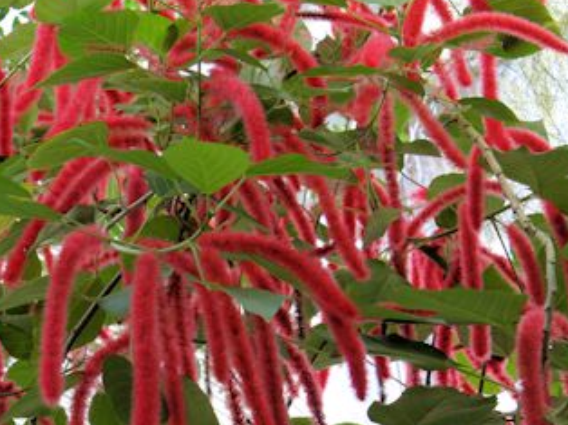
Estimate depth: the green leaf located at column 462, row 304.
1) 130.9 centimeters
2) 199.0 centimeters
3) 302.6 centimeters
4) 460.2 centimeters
2)

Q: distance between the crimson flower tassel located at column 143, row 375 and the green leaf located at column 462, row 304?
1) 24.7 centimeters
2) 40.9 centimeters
2)

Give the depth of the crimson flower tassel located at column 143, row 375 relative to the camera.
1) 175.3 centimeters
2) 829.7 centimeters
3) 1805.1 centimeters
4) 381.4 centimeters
1)

